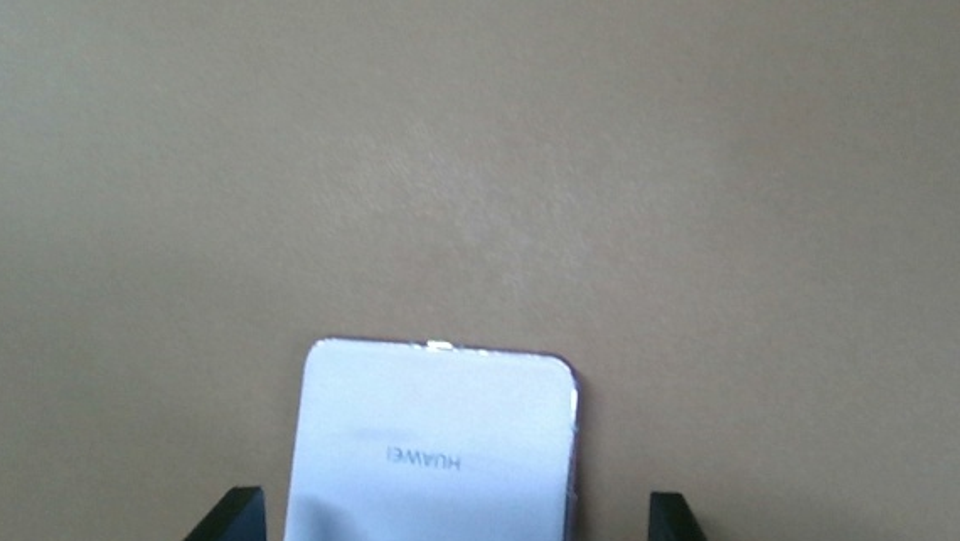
- fingers to the lilac phone at (426, 506) forward along the gripper's pointing direction: 1 cm
- the lilac phone at (426, 506) lateral displacement from the fingertips: left 1 cm
